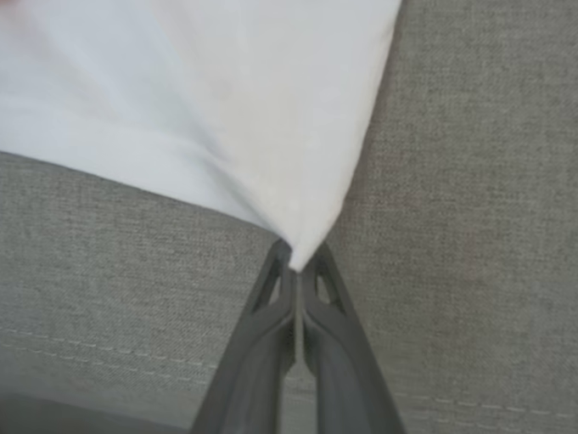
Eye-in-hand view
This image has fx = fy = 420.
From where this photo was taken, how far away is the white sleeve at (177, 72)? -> 12.0 centimetres.
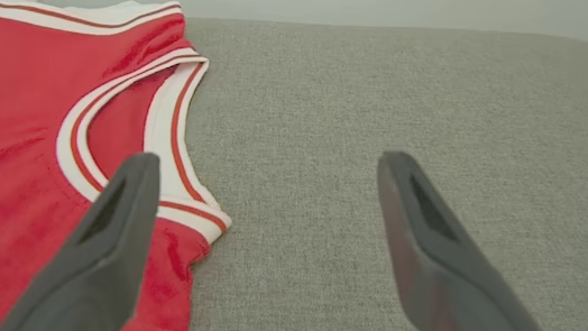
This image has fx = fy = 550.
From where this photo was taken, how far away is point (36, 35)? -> 35.8 centimetres.
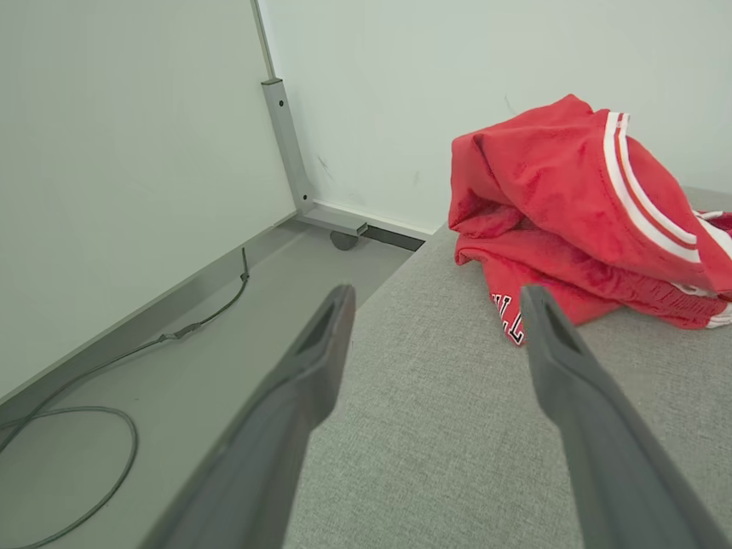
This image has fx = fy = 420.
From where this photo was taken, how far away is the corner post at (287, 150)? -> 92.0 centimetres.
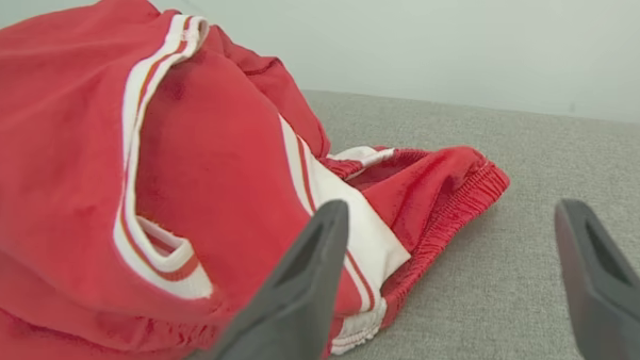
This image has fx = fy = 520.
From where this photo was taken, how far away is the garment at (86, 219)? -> 18.7 centimetres.
